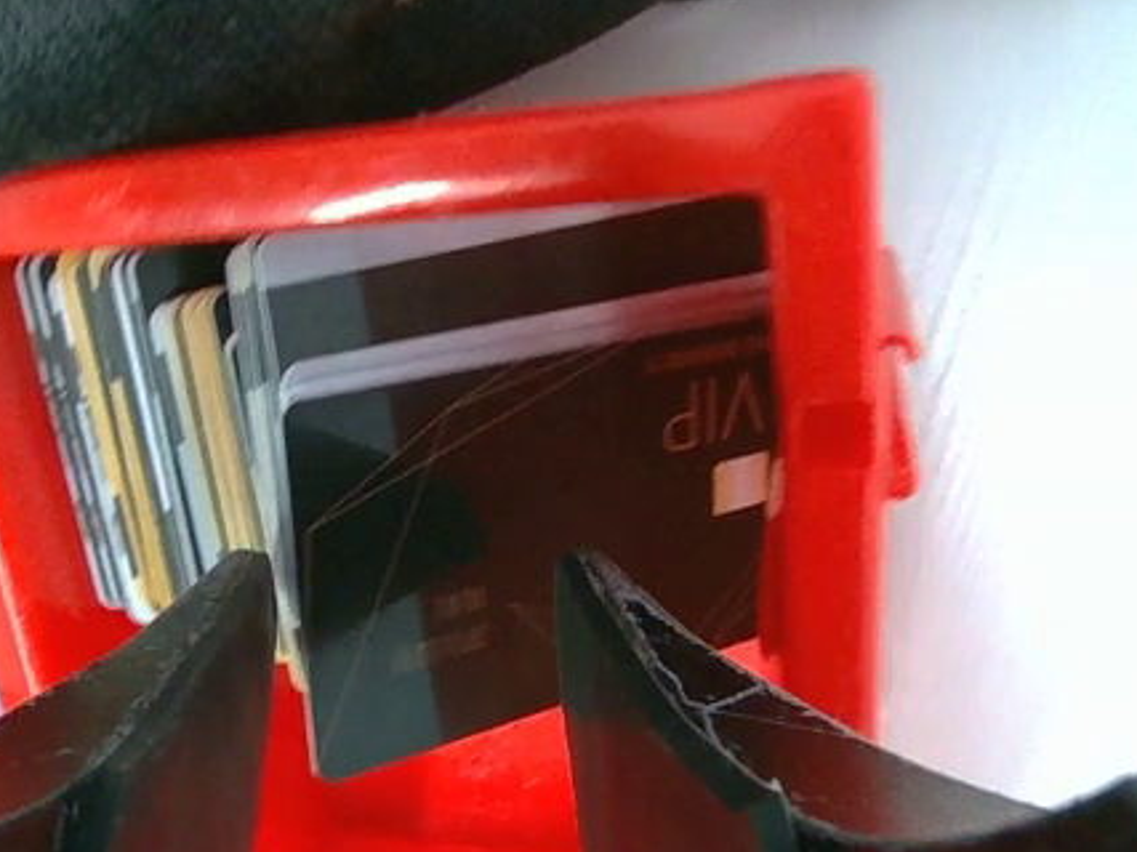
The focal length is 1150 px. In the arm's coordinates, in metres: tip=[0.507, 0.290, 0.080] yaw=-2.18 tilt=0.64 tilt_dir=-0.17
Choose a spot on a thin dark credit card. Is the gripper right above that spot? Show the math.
Thin dark credit card: pixel (488, 469)
Spot straight below the gripper: (410, 570)
Error right in the picture: about 0.011 m
Error up in the picture: about 0.016 m
Picture right, in the arm's axes = (cos(yaw), sin(yaw)) = (cos(-2.18), sin(-2.18)) = (-0.572, -0.820)
Picture up, in the arm's axes = (-sin(yaw), cos(yaw)) = (0.820, -0.572)
Move = error right * picture right + error up * picture up = 0.011 * (-0.572, -0.820) + 0.016 * (0.820, -0.572) = (0.007, -0.018) m
New position = tip + move = (0.507, 0.290) + (0.007, -0.018) = (0.514, 0.272) m
Distance to move = sqrt(0.007^2 + (-0.018)^2) = 0.019 m
Lined up (within 0.02 m)? 0.019 < 0.02, so yes
